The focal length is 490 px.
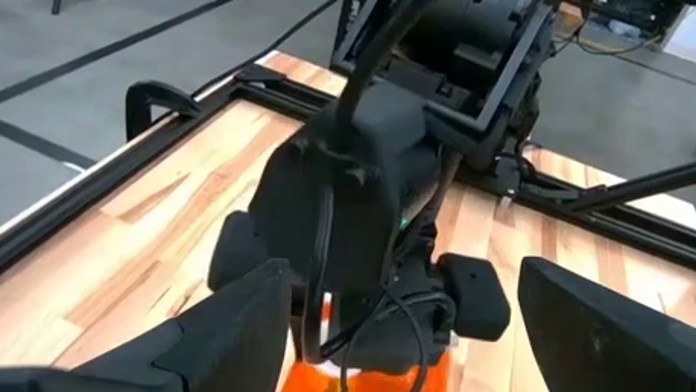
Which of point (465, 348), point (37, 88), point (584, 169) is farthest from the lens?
point (37, 88)

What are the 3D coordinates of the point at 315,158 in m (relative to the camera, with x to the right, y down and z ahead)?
(-0.012, -0.013, 0.179)

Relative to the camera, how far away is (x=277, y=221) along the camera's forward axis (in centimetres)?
19.9

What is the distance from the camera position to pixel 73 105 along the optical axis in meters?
2.043

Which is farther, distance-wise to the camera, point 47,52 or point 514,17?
point 47,52

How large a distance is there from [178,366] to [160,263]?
439 millimetres

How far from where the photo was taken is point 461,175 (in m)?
0.681

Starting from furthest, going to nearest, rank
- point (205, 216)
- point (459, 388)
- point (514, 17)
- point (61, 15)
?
point (61, 15)
point (205, 216)
point (459, 388)
point (514, 17)

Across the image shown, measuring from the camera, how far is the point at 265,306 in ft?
0.285

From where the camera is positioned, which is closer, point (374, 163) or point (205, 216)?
point (374, 163)

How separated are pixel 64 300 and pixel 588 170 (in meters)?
0.738

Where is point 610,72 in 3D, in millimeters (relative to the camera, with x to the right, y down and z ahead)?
(1984, -936, 3626)

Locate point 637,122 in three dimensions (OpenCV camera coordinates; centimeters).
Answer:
(180.3, -45.8, 297.8)

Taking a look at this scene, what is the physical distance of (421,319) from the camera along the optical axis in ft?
0.792

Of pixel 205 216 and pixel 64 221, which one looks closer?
pixel 64 221

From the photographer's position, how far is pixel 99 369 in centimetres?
6.2

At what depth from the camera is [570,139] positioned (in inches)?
102.35

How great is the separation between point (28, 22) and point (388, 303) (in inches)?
116.48

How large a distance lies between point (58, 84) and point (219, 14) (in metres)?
1.270

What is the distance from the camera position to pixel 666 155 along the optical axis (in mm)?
2694

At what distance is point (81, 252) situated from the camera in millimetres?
460

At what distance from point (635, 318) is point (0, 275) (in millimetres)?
490
